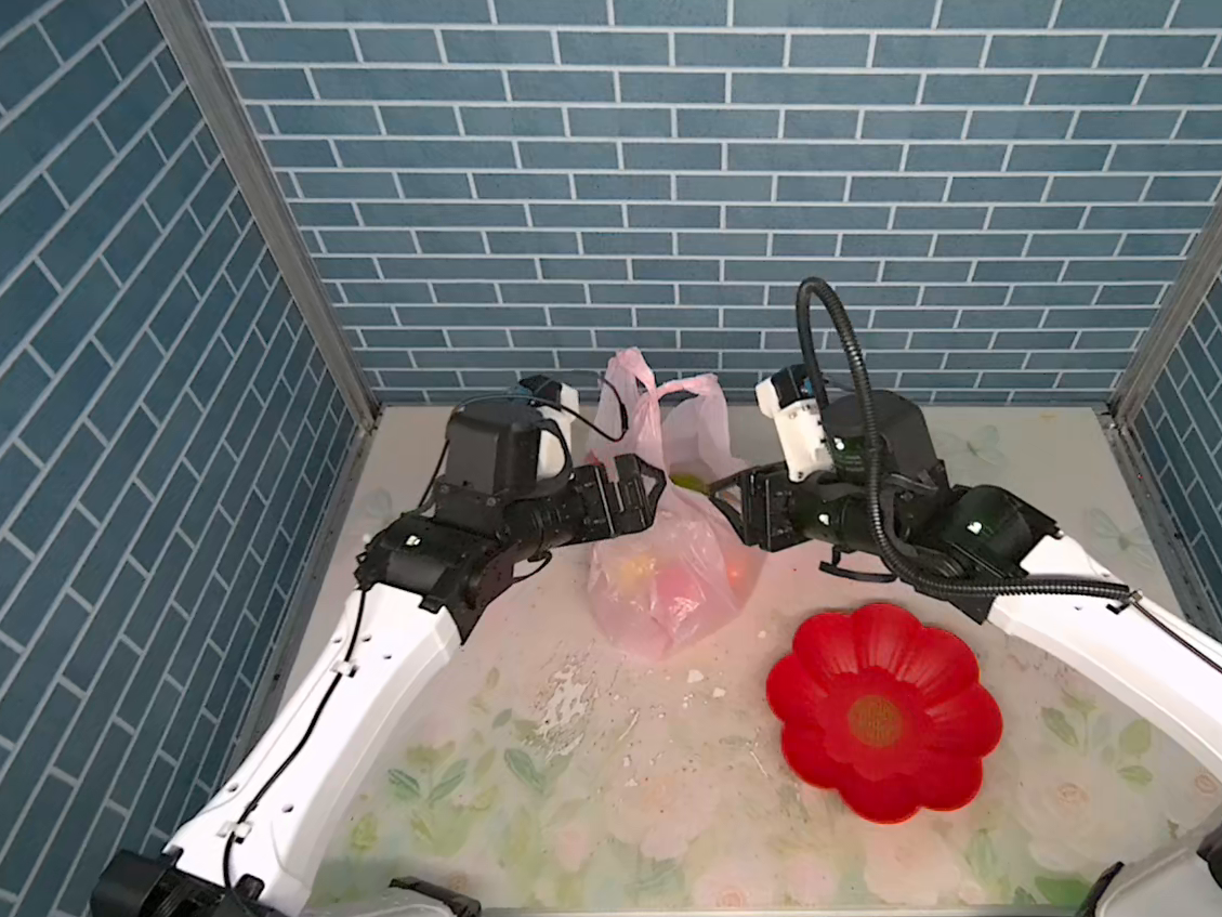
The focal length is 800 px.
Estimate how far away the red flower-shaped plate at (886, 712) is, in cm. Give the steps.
Endpoints: (790, 656), (983, 769)
Actual size ≈ 23.7 cm
Size in the image = sqrt((983 - 790)^2 + (769 - 656)^2) = 224 px
Depth = focal length * actual size / size in the image = 800 * 23.7 / 224 = 84.6 cm
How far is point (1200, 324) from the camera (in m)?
1.106
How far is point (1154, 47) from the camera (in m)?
0.867
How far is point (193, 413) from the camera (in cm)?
86.6
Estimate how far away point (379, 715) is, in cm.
47.2
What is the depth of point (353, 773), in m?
0.455
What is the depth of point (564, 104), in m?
0.909
